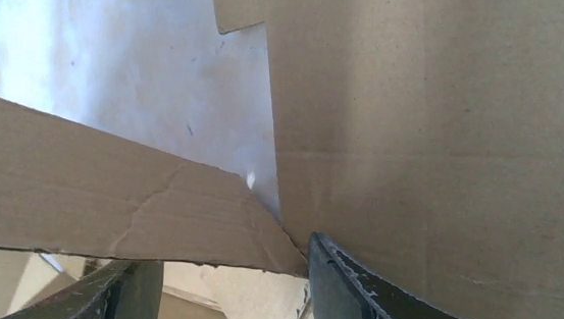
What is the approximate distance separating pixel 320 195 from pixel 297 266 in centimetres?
2.7

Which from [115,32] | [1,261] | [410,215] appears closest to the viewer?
[410,215]

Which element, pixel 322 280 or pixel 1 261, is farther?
pixel 1 261

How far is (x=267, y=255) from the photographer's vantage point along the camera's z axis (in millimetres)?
147

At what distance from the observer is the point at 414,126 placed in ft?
0.384

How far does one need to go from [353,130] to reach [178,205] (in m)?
0.057

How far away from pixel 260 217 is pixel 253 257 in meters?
0.025

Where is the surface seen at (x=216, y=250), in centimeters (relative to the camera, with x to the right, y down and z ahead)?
(-2.0, 2.7, 13.0)

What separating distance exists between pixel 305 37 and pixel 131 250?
3.32 inches

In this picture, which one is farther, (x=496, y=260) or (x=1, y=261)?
(x=1, y=261)

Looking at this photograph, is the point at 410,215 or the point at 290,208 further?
the point at 290,208

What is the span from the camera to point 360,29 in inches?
4.95

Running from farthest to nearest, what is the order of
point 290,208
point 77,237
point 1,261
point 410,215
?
1. point 1,261
2. point 290,208
3. point 410,215
4. point 77,237

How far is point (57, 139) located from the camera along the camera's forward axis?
118mm

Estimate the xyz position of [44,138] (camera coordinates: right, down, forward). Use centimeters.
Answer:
(-6.4, -0.6, 11.4)

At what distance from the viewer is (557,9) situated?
0.310 feet

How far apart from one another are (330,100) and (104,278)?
0.082 m

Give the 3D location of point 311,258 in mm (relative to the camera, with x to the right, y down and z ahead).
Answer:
(9, 32, 140)

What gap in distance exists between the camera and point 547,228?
0.099m

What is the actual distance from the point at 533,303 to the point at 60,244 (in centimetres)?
10.7

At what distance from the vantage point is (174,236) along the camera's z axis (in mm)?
122

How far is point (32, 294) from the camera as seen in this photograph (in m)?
0.303

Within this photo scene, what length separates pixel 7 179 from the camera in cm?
9.6
